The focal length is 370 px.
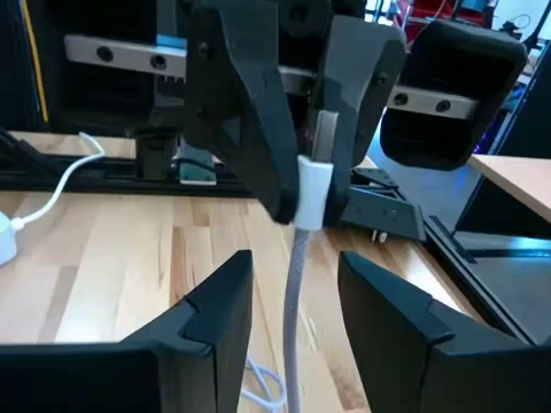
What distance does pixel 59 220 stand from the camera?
442 millimetres

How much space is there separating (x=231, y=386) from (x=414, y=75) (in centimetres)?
14.7

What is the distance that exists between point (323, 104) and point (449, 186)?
9.616 feet

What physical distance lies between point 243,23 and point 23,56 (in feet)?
4.745

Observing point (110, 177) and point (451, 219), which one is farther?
point (451, 219)

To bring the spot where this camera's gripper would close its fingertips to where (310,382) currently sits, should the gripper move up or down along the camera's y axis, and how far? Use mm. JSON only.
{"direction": "down", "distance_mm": 132}

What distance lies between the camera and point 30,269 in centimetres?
37.3

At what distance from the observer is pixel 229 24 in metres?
0.120

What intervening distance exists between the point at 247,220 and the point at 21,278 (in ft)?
0.861

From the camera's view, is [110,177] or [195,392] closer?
[195,392]

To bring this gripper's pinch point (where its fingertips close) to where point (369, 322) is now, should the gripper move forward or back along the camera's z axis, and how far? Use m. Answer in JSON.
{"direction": "back", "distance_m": 0.027}

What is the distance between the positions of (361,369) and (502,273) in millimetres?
2207

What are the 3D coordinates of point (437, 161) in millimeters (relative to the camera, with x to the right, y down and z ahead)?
(77, -22, 177)

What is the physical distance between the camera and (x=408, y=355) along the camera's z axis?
6.7cm

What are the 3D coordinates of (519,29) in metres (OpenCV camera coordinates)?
(2.073, -1.506, 3.162)

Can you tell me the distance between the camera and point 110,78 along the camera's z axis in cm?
15.9

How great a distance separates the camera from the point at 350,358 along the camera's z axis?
34.4 cm

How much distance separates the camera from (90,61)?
5.56 inches

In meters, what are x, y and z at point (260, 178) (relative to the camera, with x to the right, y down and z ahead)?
(-0.004, -0.008, 0.106)

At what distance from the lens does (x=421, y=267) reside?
47.8cm

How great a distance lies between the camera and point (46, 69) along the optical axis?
0.448 ft

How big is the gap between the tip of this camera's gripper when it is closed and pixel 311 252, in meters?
0.361

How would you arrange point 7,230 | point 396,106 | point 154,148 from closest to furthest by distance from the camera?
point 396,106 → point 7,230 → point 154,148

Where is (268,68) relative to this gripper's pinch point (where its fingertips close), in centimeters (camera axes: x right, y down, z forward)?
(-1.1, -6.2, 0.9)

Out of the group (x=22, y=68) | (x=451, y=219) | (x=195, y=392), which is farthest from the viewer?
(x=451, y=219)

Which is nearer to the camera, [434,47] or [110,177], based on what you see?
[434,47]
